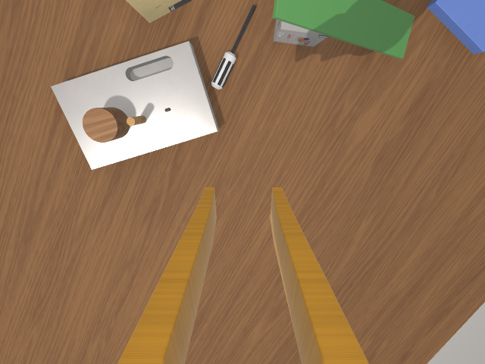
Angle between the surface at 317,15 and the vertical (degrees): 64°
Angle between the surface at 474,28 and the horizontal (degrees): 0°
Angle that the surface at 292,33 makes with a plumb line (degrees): 1°
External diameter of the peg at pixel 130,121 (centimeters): 0.9 cm
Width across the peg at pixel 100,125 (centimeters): 3.9 cm
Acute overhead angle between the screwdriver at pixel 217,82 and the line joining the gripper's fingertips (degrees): 62°
